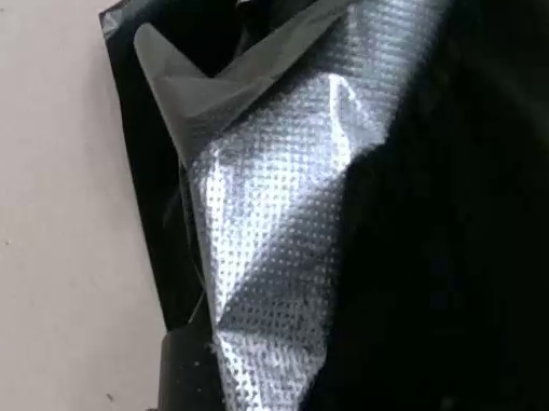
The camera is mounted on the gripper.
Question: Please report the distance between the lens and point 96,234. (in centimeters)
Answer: 30.0 cm

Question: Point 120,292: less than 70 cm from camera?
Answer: Yes

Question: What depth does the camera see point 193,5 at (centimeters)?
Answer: 29.8 cm

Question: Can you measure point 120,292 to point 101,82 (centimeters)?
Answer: 9.3 cm

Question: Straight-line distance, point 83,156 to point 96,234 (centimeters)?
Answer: 3.5 cm

